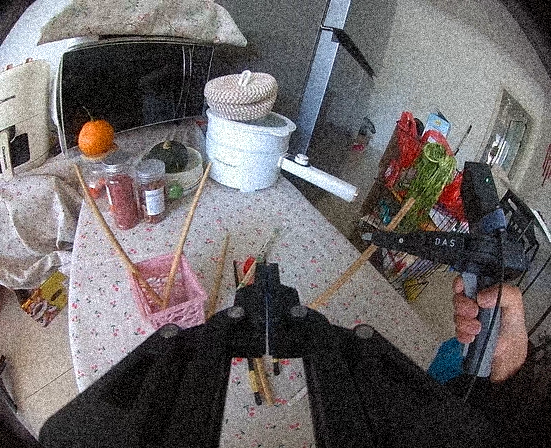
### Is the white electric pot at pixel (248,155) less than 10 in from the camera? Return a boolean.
False

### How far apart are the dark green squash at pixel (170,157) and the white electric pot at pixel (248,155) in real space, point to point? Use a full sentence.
The real-world distance between the dark green squash at pixel (170,157) and the white electric pot at pixel (248,155) is approximately 6.9 in.

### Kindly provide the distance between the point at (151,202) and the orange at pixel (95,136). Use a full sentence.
A string stretched from the point at (151,202) to the orange at pixel (95,136) would measure 7.2 in.

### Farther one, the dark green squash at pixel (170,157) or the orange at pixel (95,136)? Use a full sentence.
Seen from the camera, of the dark green squash at pixel (170,157) and the orange at pixel (95,136) the further one is the dark green squash.

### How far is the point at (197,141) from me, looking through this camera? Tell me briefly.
The point at (197,141) is at a depth of 27.7 in.

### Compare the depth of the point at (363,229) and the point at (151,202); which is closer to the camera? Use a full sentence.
Of the point at (363,229) and the point at (151,202), the shallower in depth is the point at (151,202).

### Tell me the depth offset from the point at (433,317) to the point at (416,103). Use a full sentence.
With the point at (433,317) set to zero depth, the point at (416,103) sits at 50.1 in.

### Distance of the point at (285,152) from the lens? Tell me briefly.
The depth of the point at (285,152) is 20.7 in.

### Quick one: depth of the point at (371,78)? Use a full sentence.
The picture puts the point at (371,78) at a depth of 35.0 in.

